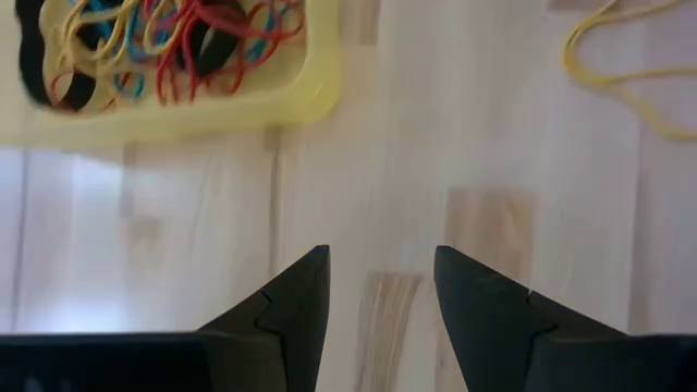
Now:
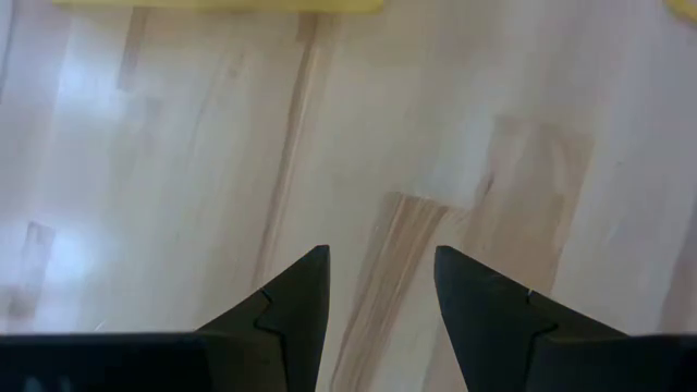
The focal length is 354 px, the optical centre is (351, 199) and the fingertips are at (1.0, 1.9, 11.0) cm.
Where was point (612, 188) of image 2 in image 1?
[559, 239]
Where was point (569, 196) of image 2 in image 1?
[524, 252]
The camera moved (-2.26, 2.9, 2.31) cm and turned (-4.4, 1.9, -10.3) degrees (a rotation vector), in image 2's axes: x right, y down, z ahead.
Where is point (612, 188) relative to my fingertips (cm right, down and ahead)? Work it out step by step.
In image 1: (559, 239)
Lens distortion: small
With the camera's turn undone = (559, 239) rotated by (4.4, -1.9, 10.3) degrees = (534, 246)
Shift in x = 534 - 612 = -78 px
Pixels from centre = 534 - 351 = 183 px
Depth = (focal length * move right - pixels from centre * move ahead) / shift = (354 * (-2.26) - 183 * 2.31) / (-78) = (-800.04 - 422.73) / (-78) = -1222.77 / (-78) = 15.7 cm
Right of the camera ~ 11.8 cm
Down from the camera ~ -0.5 cm
From the fingertips = (right, down, depth) - fingertips = (11.8, -0.5, 15.7) - (1.0, 1.9, 11.0) = (10.8, -2.4, 4.7) cm
Between the fingers? no
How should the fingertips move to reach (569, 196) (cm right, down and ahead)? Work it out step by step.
In image 1: (524, 252)
Lens distortion: small
With the camera's turn undone = (524, 252) rotated by (4.4, -1.9, 10.3) degrees = (498, 252)
Shift in x = 498 - 569 = -71 px
Pixels from centre = 498 - 351 = 147 px
Depth = (focal length * move right - pixels from centre * move ahead) / shift = (354 * (-2.26) - 147 * 2.31) / (-71) = (-800.04 - 339.57) / (-71) = -1139.61 / (-71) = 16.1 cm
Right of the camera = (x - centre x) * depth / focal length = (569 - 351) * 16.1 / 354 = 9.9 cm
Down from the camera = (y - centre y) * depth / focal length = (196 - 199) * 16.1 / 354 = -0.1 cm
From the fingertips = (right, down, depth) - fingertips = (9.9, -0.1, 16.1) - (1.0, 1.9, 11.0) = (8.9, -2.0, 5.1) cm
Between the fingers? no
